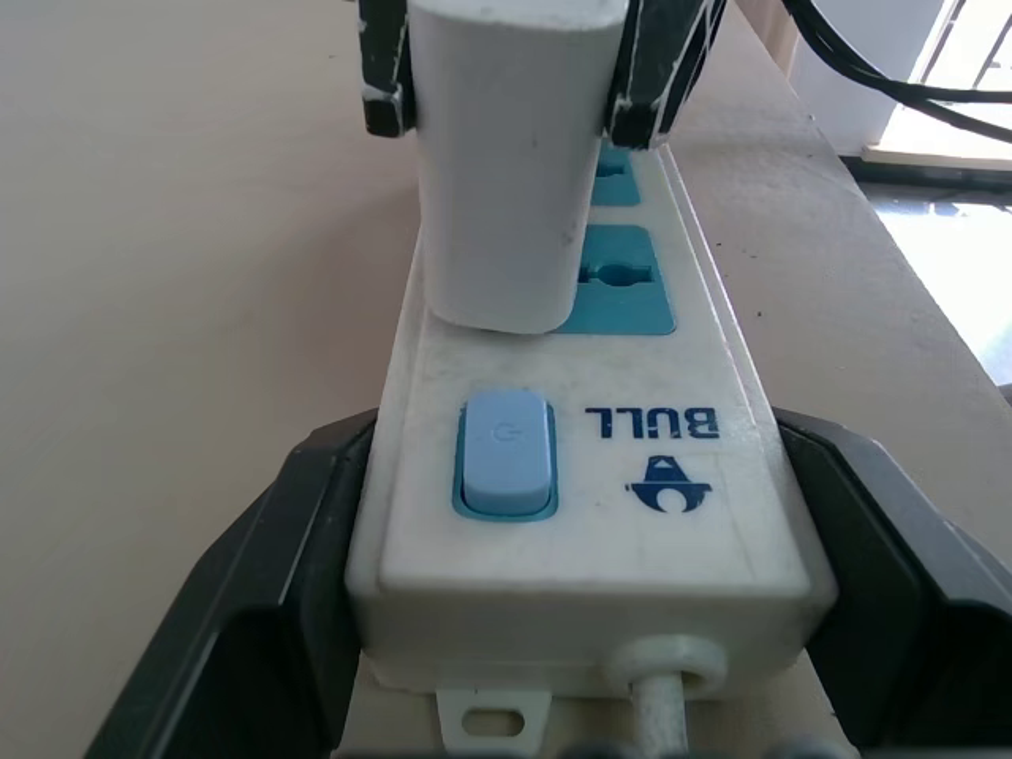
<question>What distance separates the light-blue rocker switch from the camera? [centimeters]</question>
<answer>8.1</answer>
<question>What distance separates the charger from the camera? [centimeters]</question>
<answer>7.9</answer>
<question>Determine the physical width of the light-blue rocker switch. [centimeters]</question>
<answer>1.2</answer>
